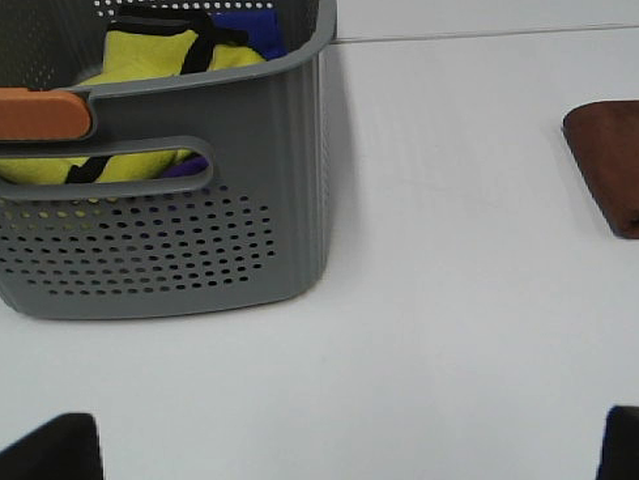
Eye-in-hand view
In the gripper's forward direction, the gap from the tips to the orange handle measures 8 inches.
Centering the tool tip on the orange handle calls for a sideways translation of 6 inches to the left.
